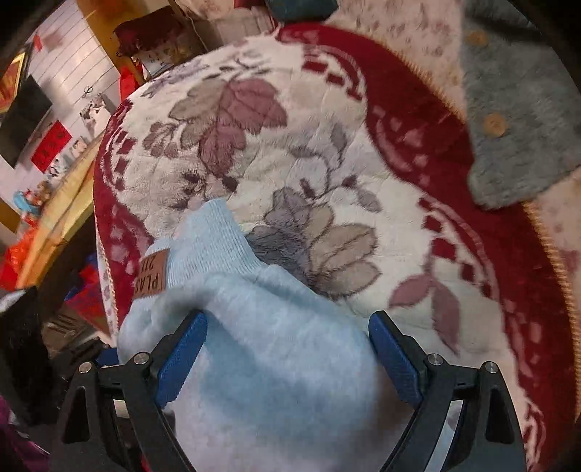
Please report the distance between the lens and the surface at (x=152, y=196). In millimetres, please. Just the number. 222
the surface at (x=115, y=159) vs the pants at (x=272, y=355), which is further away surface at (x=115, y=159)
Under 80 millimeters from the camera, the cuff at (x=215, y=243)? Answer yes or no. no
